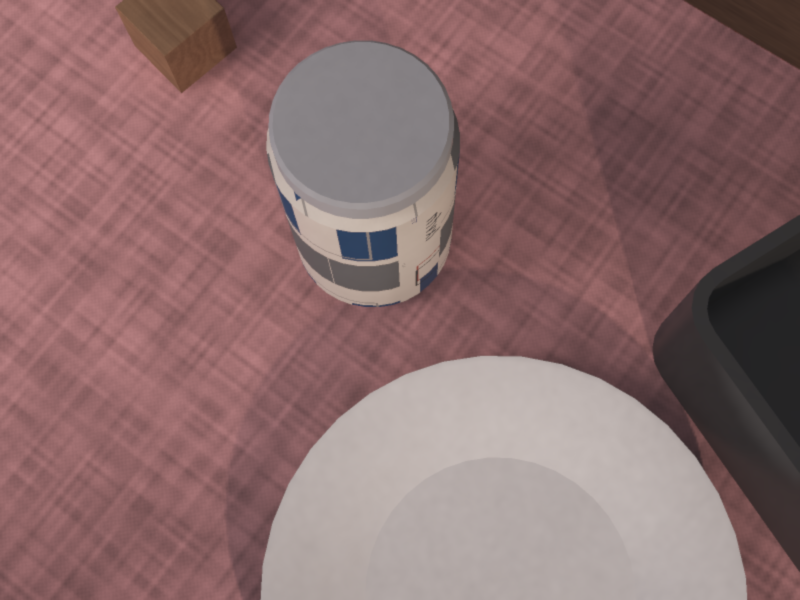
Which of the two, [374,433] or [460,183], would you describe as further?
[460,183]

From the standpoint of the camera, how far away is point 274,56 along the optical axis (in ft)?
1.96

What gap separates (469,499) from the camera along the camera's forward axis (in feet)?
1.70

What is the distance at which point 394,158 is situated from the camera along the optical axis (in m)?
0.42

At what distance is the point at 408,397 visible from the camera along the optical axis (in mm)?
520

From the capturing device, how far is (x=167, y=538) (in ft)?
1.71

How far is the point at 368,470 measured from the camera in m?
0.52

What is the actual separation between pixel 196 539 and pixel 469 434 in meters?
0.15

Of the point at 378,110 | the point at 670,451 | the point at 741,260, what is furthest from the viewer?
the point at 670,451

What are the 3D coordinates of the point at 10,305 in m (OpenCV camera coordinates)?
(-0.213, 0.003, 0.556)

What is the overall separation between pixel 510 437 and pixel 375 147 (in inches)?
7.11

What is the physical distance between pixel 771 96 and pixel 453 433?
269 millimetres

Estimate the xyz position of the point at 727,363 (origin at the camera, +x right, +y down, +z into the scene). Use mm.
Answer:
(147, 29, 458)

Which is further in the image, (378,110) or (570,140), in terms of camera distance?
(570,140)

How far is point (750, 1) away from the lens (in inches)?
39.40

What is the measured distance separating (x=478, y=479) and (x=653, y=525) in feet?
0.29

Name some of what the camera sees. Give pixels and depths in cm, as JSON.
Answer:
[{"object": "jar", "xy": [366, 169], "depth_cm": 42.0}]

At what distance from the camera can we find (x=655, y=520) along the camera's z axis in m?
0.51
